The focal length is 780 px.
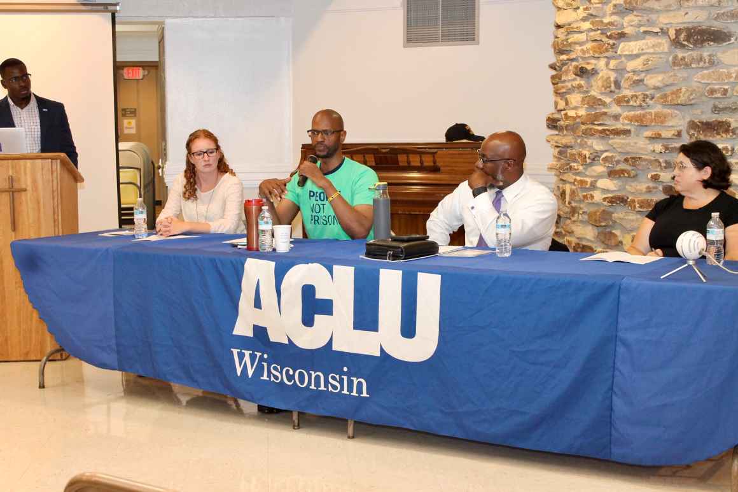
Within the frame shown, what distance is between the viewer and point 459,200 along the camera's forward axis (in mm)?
3529

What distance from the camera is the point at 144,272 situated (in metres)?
3.23

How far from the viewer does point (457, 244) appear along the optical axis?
493 centimetres

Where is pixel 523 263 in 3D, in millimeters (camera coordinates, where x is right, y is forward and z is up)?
(549, 2773, -61)

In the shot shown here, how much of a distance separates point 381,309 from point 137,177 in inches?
258

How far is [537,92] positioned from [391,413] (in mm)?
3910

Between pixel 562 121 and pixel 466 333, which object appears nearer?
pixel 466 333

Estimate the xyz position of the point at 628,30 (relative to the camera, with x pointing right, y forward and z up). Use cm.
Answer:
(143, 430, 119)

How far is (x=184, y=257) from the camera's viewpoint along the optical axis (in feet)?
10.3

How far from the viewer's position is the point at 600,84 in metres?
4.52

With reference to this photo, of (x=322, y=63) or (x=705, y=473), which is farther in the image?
(x=322, y=63)

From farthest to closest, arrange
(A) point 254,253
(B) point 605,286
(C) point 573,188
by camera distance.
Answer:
1. (C) point 573,188
2. (A) point 254,253
3. (B) point 605,286

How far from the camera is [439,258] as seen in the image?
9.52 feet

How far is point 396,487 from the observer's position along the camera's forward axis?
2529 millimetres

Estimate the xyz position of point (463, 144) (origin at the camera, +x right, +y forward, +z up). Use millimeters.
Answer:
(620, 5109, 664)

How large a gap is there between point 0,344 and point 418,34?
392cm

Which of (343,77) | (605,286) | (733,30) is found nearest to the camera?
(605,286)

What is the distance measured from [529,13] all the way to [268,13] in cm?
213

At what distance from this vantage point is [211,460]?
2.77 metres

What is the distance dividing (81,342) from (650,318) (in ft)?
7.86

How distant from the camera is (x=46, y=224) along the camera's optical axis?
13.1 feet

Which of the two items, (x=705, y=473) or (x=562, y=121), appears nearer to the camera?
(x=705, y=473)

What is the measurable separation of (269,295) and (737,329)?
160 centimetres
